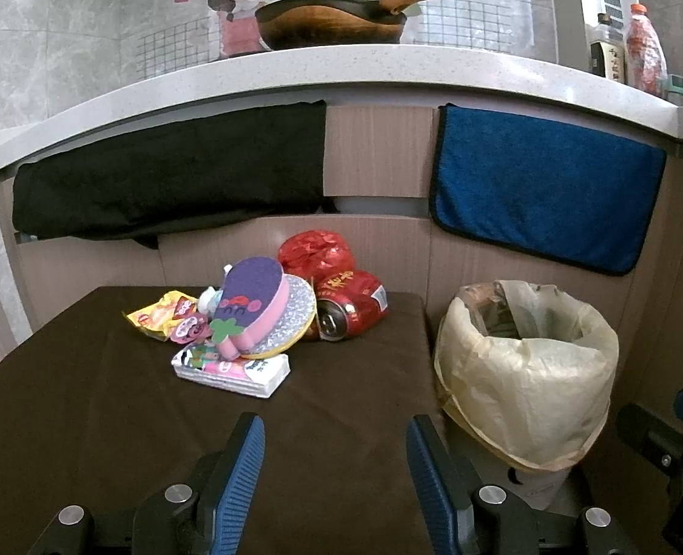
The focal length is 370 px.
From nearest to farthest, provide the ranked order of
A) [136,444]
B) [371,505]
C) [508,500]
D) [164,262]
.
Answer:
[508,500] < [371,505] < [136,444] < [164,262]

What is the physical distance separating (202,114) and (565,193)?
20.94 inches

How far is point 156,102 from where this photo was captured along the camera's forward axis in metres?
0.458

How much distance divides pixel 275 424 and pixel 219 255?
344 millimetres

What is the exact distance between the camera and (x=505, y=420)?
338 mm

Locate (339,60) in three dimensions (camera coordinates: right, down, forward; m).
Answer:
(0.000, -0.276, 0.415)

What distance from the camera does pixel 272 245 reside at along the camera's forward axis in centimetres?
55.0

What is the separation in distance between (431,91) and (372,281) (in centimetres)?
27.3

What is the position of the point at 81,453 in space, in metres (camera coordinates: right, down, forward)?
(-0.232, 0.148, 0.243)

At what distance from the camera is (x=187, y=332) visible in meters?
0.409

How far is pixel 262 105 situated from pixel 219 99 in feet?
0.207

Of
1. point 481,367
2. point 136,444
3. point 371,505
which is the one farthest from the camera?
point 481,367

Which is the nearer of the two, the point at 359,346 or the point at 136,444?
the point at 136,444

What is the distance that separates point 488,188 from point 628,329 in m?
0.372

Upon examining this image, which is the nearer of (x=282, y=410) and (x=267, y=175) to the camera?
(x=282, y=410)

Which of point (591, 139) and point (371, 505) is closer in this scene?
point (371, 505)

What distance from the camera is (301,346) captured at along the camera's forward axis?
41.2 centimetres

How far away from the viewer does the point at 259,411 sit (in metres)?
0.311

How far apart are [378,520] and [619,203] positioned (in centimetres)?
53.0

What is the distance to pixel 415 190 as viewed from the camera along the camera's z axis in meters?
0.492

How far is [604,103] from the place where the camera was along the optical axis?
37.5 centimetres

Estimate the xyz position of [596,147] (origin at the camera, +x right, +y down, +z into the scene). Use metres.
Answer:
(0.359, -0.197, 0.417)

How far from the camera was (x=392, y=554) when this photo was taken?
0.600 feet
